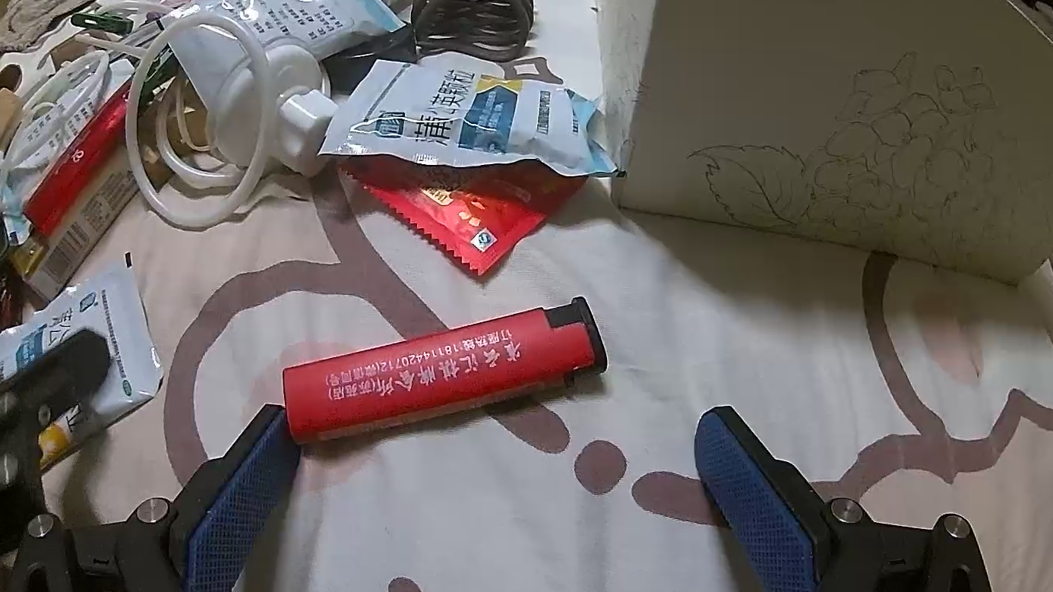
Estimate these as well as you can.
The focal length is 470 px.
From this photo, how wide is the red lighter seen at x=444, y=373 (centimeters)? approximately 1.9 cm
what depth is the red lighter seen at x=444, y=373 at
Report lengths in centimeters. approximately 10.7 cm
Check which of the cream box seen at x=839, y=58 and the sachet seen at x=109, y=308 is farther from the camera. the sachet
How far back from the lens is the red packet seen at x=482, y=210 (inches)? approximately 5.6 in
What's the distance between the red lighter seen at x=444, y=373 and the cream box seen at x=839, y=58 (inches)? approximately 5.2 in
